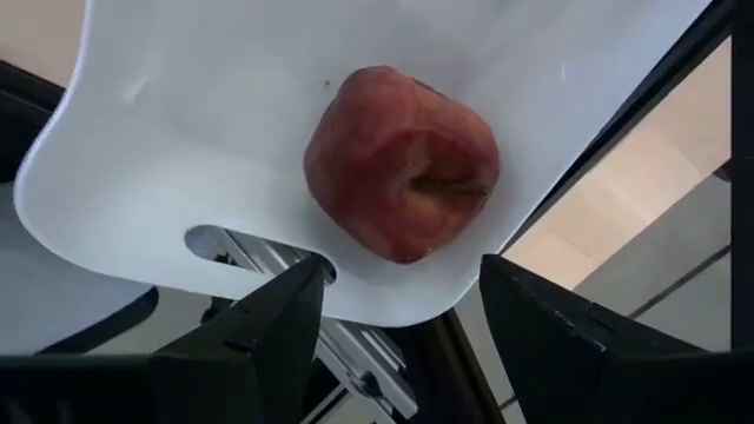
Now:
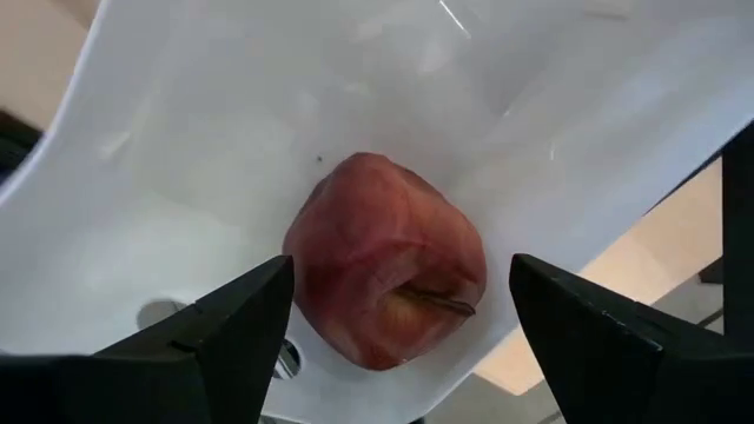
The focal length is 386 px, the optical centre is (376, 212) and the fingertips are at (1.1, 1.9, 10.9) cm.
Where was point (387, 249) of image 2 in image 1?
[399, 140]
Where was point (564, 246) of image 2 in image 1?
[569, 121]
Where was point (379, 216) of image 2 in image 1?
[388, 110]
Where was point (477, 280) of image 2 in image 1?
[490, 164]
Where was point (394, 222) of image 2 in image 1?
[402, 114]
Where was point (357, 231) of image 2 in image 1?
[369, 129]
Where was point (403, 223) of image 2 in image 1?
[411, 114]
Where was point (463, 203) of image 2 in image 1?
[475, 106]
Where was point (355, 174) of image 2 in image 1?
[361, 81]
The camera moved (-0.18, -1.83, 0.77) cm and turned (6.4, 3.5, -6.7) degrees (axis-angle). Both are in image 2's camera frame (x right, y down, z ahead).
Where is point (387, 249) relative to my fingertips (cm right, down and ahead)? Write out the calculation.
Match in image 1: (399, 140)
Lens distortion: small
With the camera's turn undone = (399, 140) rotated by (-6.4, -3.5, 6.7) degrees = (381, 186)
Shift in y = 186 - 249 = -63 px
Pixels from centre = 186 - 212 = -26 px
Depth = (focal length × move down - pixels from centre × move ahead) / shift = (386 × (-1.83) - (-26) × 0.77) / (-63) = (-706.38 - (-20.02)) / (-63) = -686.36 / (-63) = 10.9 cm
Right of the camera = (x - centre x) × depth / focal length = (387 - 376) × 10.9 / 386 = 0.3 cm
Down from the camera = (y - centre y) × depth / focal length = (249 - 212) × 10.9 / 386 = 1.0 cm
From the fingertips = (right, down, depth) - fingertips = (0.3, 1.0, 10.9) - (1.1, 1.9, 10.9) = (-0.8, -0.9, 0.0) cm
Would closing now pinch that exact spot? yes
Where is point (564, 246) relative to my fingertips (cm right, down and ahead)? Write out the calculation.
Match in image 1: (569, 121)
Lens distortion: small
With the camera's turn undone = (569, 121) rotated by (-6.4, -3.5, 6.7) degrees = (544, 188)
Shift in y = 188 - 246 = -58 px
Pixels from centre = 188 - 212 = -24 px
Depth = (focal length × move down - pixels from centre × move ahead) / shift = (386 × (-1.83) - (-24) × 0.77) / (-58) = (-706.38 - (-18.48)) / (-58) = -687.9 / (-58) = 11.9 cm
Right of the camera = (x - centre x) × depth / focal length = (564 - 376) × 11.9 / 386 = 5.8 cm
Down from the camera = (y - centre y) × depth / focal length = (246 - 212) × 11.9 / 386 = 1.0 cm
From the fingertips = (right, down, depth) - fingertips = (5.8, 1.0, 11.9) - (1.1, 1.9, 10.9) = (4.7, -0.9, 1.0) cm
Would closing now pinch that exact spot? maybe
